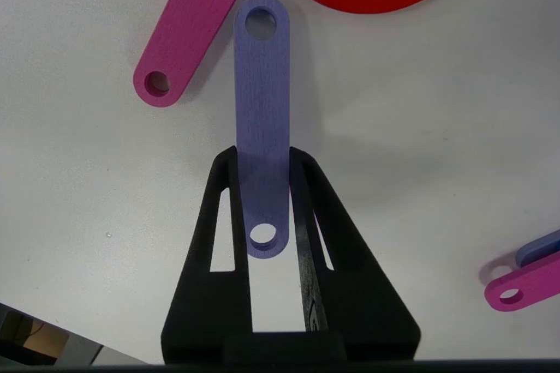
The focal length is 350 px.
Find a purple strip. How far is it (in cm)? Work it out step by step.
Pixel: (262, 62)
Endpoints: (236, 127), (289, 127)
Span in the image = 289 − 236 = 53 px
Physical span ≈ 1.7 cm
Depth = focal length × physical span ÷ span in the image = 350 × 1.7 ÷ 53 = 11.2 cm
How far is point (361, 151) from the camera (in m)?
0.139
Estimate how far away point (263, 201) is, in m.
0.122
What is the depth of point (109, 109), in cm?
13.7
